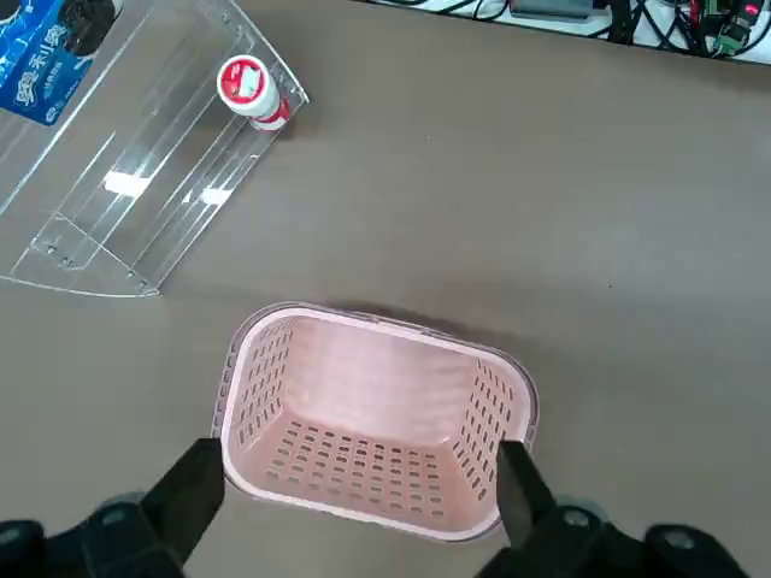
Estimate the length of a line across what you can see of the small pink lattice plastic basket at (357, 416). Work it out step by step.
Real size ≈ 19.2 cm
Opposite edges: (352, 518), (397, 322)
Apparent size = √((397 - 352)² + (518 - 322)²) = 201 px
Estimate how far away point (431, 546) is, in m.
0.64
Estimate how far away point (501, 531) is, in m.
0.64
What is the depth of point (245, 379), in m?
0.45
